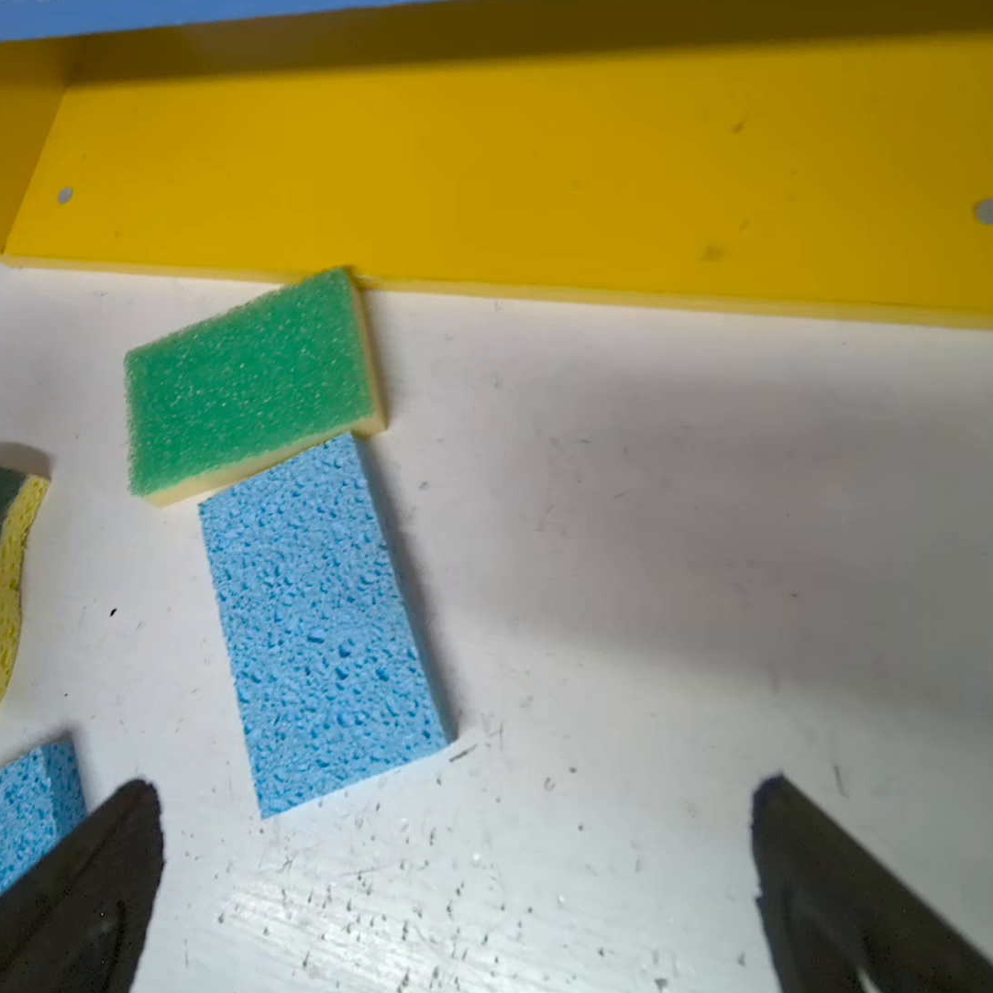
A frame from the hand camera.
Which half of the picture would contain the blue sponge at (341, 715), left or right, after a flip that keeps the top and bottom edges where they are? Return JSON.
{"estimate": "right"}
If the image were rotated a full 360 degrees, which side would the blue sponge at (341, 715) be on, left or right? Return JSON.
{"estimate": "left"}
